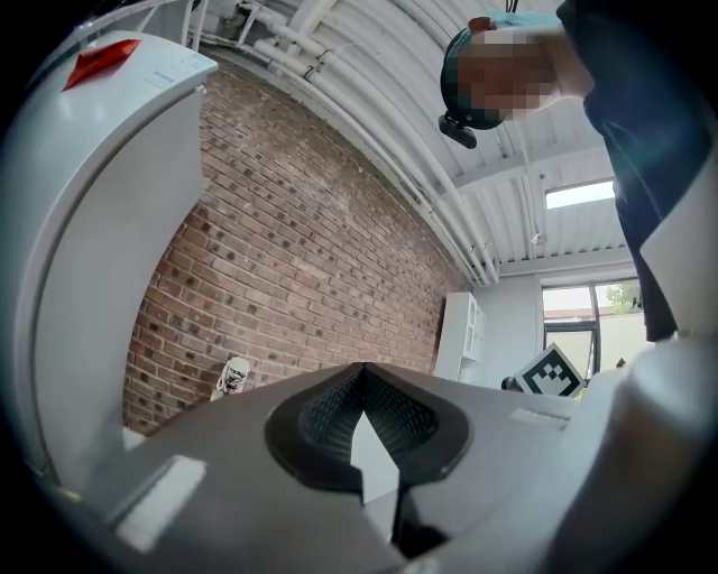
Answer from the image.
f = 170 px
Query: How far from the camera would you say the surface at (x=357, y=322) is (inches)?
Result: 40.1 inches.
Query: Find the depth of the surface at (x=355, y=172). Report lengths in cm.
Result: Roughly 109.1 centimetres.
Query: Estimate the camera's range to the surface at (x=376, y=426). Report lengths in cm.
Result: About 8.9 centimetres from the camera.
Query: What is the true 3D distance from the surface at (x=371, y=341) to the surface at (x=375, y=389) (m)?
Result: Best guess: 1.039 metres.
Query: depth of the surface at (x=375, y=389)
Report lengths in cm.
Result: I'd estimate 9.3 centimetres.
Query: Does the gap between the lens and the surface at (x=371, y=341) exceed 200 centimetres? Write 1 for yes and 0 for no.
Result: 0
